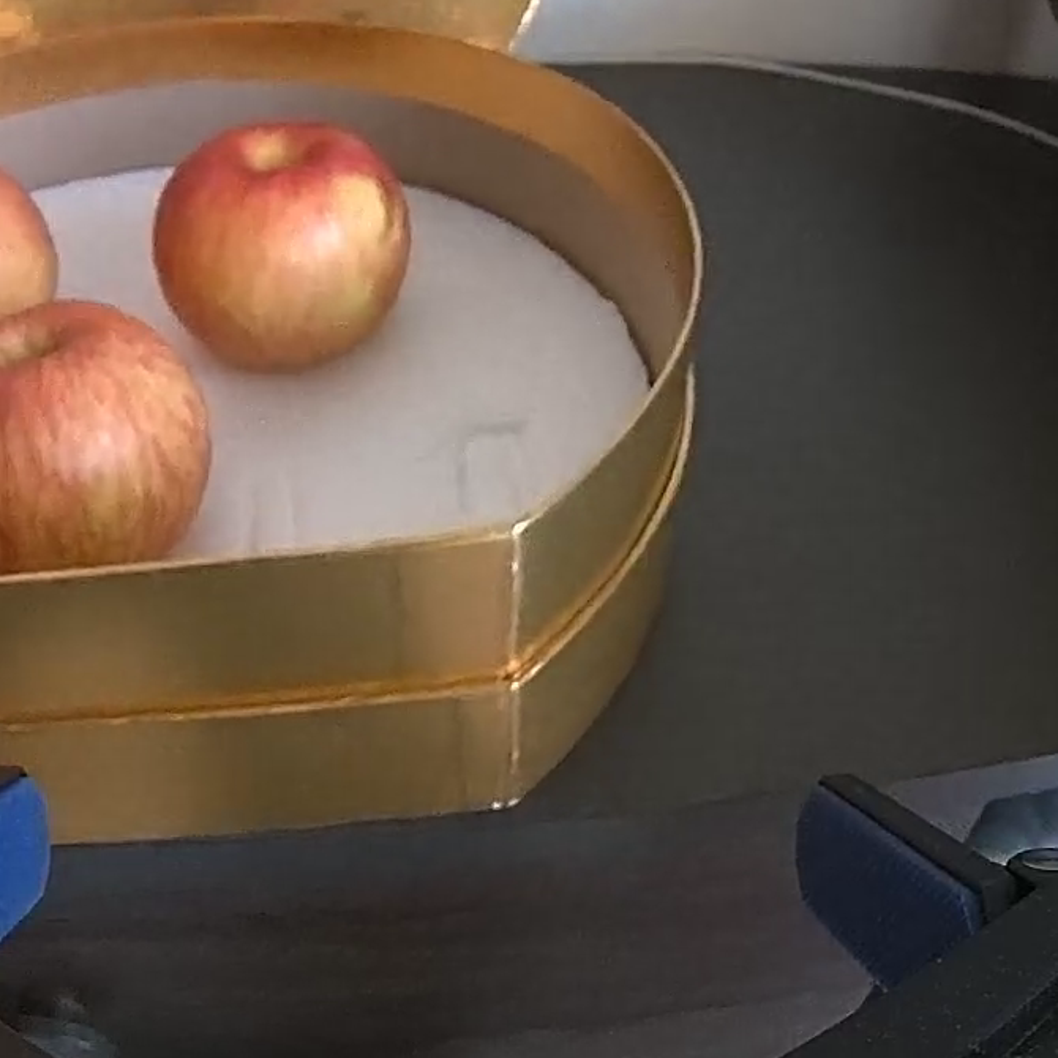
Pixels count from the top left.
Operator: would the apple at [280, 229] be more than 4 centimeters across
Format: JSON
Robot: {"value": true}
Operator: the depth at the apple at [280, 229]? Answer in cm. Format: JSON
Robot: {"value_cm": 33.0}
